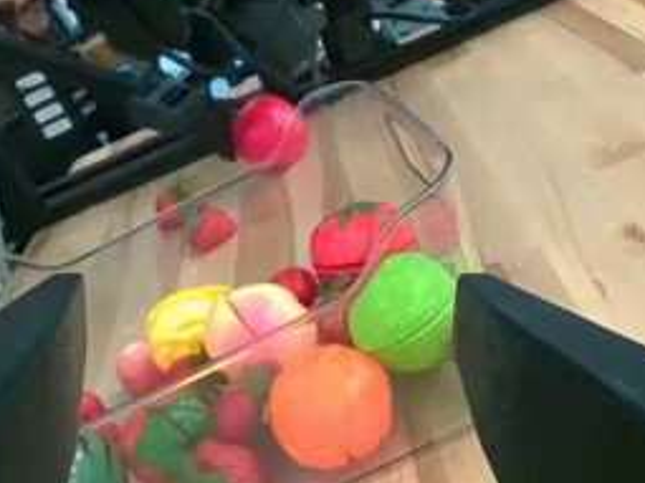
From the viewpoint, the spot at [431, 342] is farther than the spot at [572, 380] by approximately 23.5 centimetres.
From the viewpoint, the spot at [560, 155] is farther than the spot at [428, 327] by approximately 18.4 centimetres.
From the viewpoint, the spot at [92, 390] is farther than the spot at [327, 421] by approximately 16.9 centimetres.
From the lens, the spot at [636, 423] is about 7.6 centimetres away.
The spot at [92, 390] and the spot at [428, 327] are 25.4 centimetres apart.
